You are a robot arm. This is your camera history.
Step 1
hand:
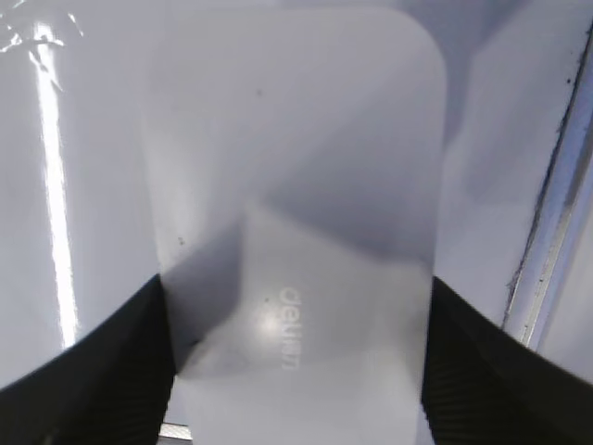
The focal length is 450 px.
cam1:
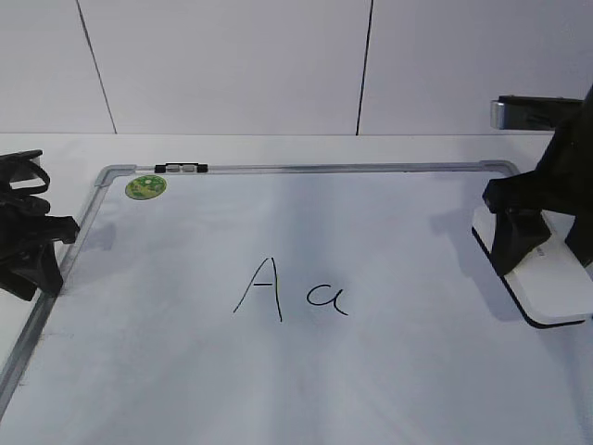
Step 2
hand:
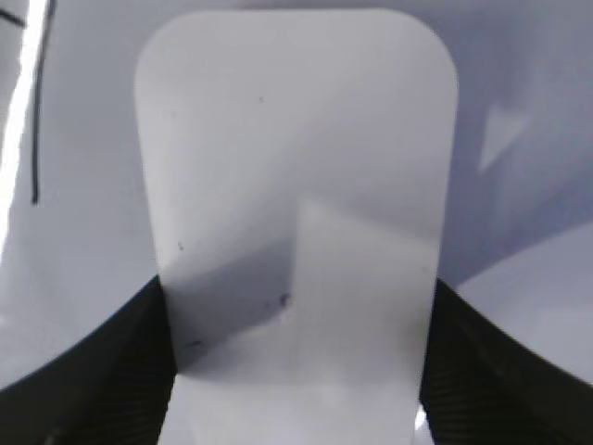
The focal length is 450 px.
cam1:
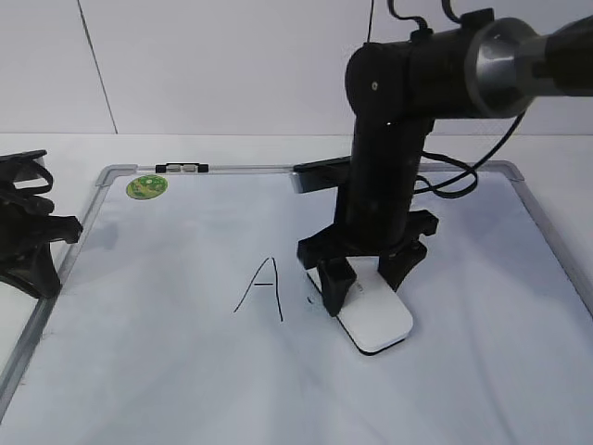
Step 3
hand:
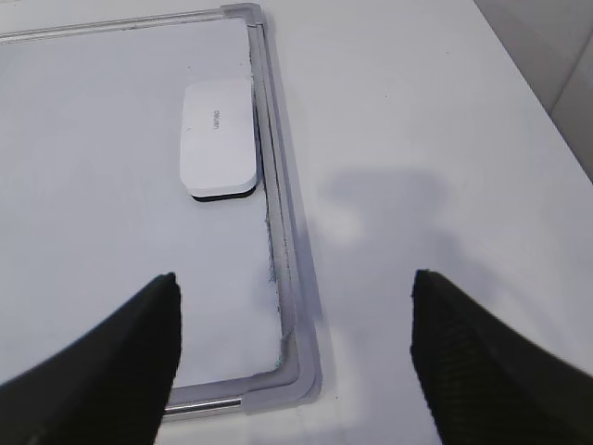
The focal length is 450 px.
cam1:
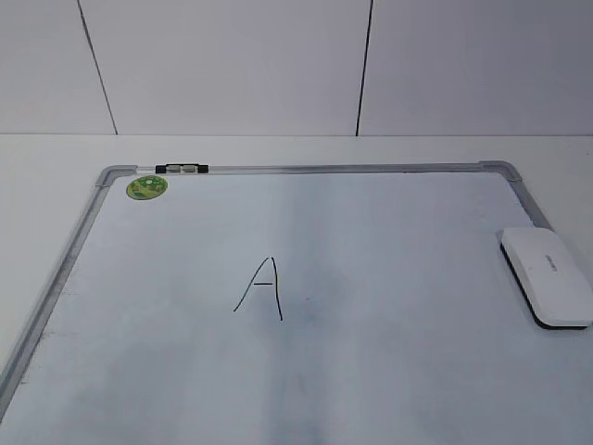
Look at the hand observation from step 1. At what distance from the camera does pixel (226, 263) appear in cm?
10.0 centimeters

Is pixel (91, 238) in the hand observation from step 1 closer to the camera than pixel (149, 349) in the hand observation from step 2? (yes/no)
no

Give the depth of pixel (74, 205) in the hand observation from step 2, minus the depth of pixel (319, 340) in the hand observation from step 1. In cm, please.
3.5 centimeters

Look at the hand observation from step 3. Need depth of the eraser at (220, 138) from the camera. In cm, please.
37.5 centimeters

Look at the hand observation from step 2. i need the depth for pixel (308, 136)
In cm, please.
8.9 centimeters

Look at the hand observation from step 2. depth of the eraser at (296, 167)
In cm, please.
9.1 centimeters

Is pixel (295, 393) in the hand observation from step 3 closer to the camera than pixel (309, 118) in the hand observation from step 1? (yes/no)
no

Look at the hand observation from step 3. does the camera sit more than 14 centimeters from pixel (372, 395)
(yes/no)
yes

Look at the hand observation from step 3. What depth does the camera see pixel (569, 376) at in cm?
7.3 centimeters

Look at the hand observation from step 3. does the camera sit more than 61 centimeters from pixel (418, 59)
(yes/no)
no

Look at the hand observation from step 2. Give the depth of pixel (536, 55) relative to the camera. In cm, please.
10.6 centimeters

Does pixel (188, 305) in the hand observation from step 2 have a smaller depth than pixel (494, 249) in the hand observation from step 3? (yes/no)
yes

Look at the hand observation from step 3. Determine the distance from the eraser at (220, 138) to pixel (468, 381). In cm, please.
31.7 centimeters

